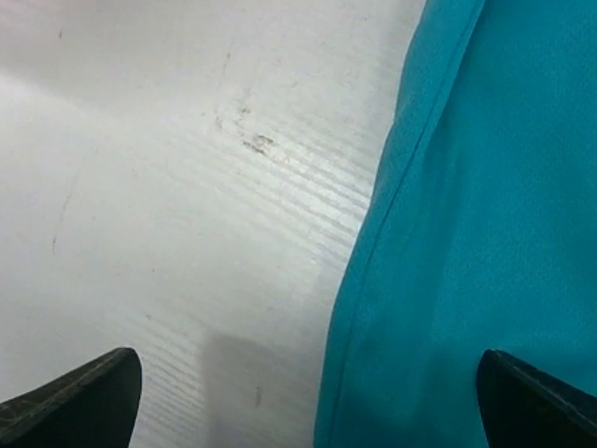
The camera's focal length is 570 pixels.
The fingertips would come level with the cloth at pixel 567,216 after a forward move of 3.5 centimetres.
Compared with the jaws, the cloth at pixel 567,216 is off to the right.
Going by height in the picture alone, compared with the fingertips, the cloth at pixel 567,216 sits higher.
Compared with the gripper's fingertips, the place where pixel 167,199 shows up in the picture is higher.
